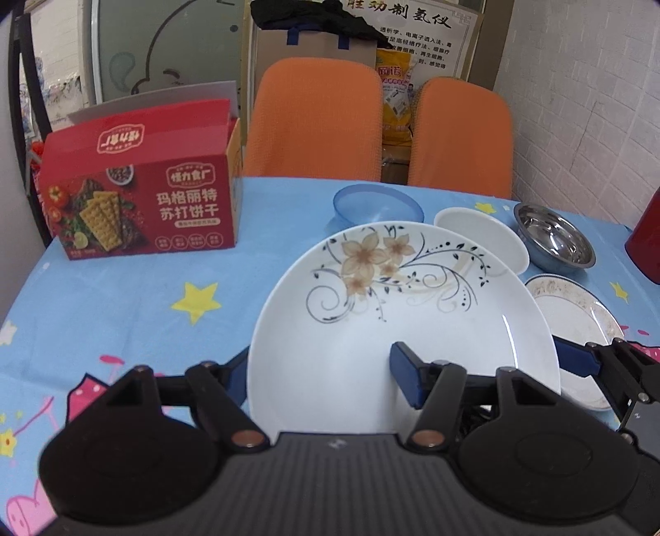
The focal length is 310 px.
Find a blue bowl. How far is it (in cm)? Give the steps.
Location: (358, 203)
Edge pixels: (334, 210), (414, 200)
Size in pixels = √((414 − 334)² + (210 − 200)²) = 81 px
True size ≈ 9.3 cm
Distance from the camera = focal length × true size ÷ size in pixels = 310 × 9.3 ÷ 81 = 35.6 cm
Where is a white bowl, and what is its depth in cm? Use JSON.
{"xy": [486, 231], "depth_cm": 33.6}
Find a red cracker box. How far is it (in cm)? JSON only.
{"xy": [149, 179], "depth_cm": 23.3}
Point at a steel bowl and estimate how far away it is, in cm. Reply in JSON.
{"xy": [546, 231], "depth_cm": 38.3}
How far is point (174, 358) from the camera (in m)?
0.21
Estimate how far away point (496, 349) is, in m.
0.16
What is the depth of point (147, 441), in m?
0.05
